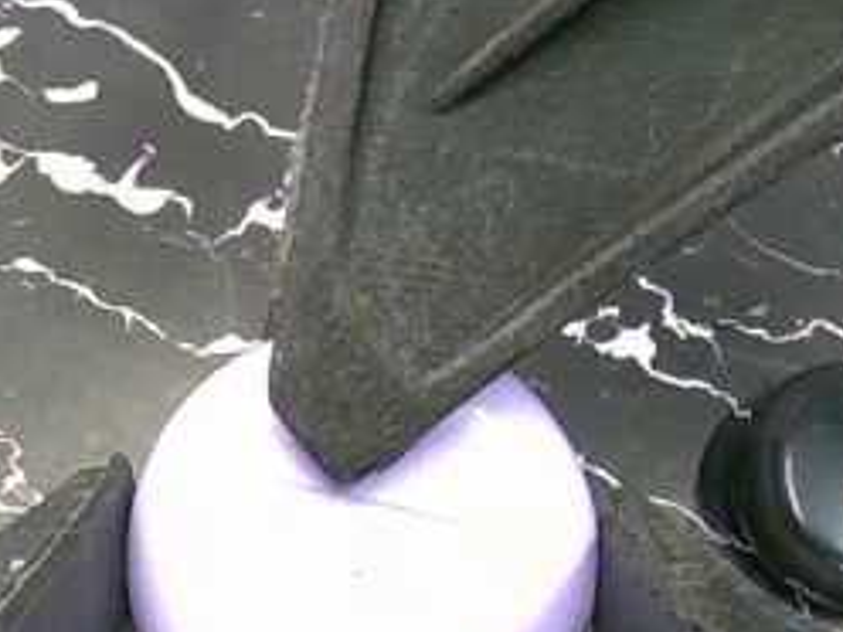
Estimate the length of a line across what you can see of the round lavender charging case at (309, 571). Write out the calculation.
Actual span ≈ 4.7 cm
Edges: (129, 548), (591, 607)
Span in pixels = √((591 - 129)² + (607 - 548)²) = 466 px
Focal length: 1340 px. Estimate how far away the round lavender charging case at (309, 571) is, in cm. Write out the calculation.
Distance from the camera = focal length · actual span / span in pixels = 1340 · 4.7 / 466 = 13.5 cm
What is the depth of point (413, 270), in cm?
12.3
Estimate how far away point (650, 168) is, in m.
0.12
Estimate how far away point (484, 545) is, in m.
0.13
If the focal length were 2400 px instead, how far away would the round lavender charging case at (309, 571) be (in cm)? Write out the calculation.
Distance from the camera = focal length · actual span / span in pixels = 2400 · 4.7 / 466 = 24.2 cm
